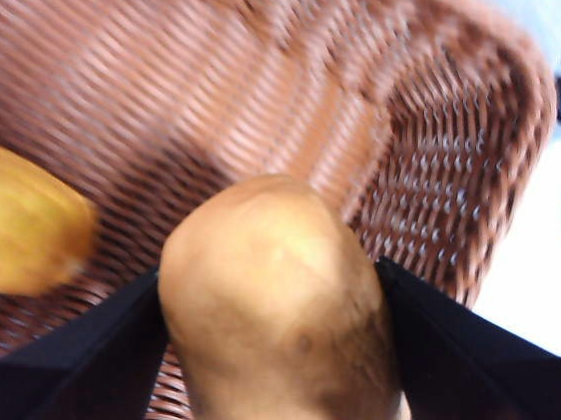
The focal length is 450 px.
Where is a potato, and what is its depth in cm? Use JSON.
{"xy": [274, 307], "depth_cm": 8.9}
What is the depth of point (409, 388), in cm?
10.8
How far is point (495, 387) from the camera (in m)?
0.07
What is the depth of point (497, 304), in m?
0.32
